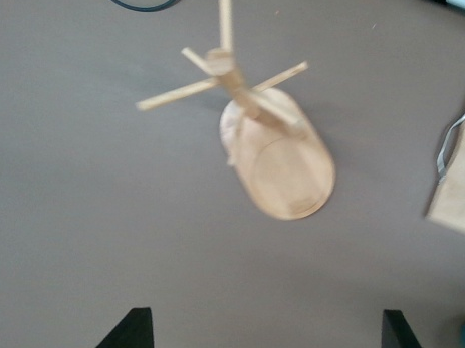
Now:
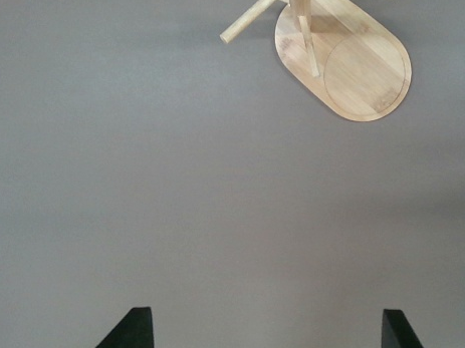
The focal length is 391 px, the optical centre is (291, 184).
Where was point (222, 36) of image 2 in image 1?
[139, 104]
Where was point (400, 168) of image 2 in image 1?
[295, 271]
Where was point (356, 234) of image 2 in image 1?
[234, 319]
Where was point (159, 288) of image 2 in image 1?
[20, 306]
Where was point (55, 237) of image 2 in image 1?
out of view
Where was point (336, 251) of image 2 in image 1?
[210, 329]
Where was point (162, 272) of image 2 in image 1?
[31, 290]
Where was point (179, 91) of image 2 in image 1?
[120, 127]
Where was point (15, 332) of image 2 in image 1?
out of view
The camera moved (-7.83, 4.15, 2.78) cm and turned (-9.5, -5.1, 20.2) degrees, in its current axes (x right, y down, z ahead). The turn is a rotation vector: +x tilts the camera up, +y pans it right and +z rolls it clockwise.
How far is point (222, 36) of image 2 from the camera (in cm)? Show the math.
In image 1: (139, 104)
Lens distortion: small
With the camera's turn undone = (139, 104) rotated by (9.5, 5.1, -20.2) degrees = (143, 92)
Shift in x = 143 − 222 = -79 px
Pixels from centre = 143 − 291 = -148 px
Depth = (focal length × move right − pixels from centre × move ahead) / shift = (391 × (-7.83) − (-148) × 2.78) / (-79) = (-3061.53 − (-411.44)) / (-79) = -2650.09 / (-79) = 33.5 cm
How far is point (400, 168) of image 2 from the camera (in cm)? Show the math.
In image 1: (295, 271)
Lens distortion: small
With the camera's turn undone = (295, 271) rotated by (9.5, 5.1, -20.2) degrees = (347, 194)
Shift in x = 347 − 400 = -53 px
Pixels from centre = 347 − 291 = 56 px
Depth = (focal length × move right − pixels from centre × move ahead) / shift = (391 × (-7.83) − 56 × 2.78) / (-53) = (-3061.53 − 155.68) / (-53) = -3217.21 / (-53) = 60.7 cm
